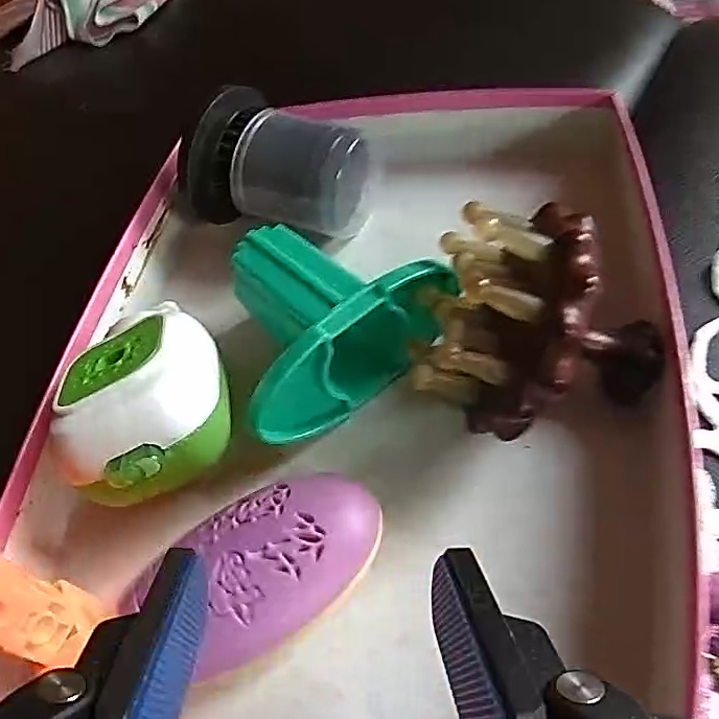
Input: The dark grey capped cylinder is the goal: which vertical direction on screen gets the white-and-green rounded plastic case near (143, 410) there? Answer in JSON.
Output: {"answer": "up"}
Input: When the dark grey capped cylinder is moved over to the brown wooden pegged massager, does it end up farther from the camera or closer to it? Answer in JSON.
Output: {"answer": "closer"}
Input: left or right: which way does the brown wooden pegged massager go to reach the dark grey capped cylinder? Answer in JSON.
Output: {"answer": "left"}
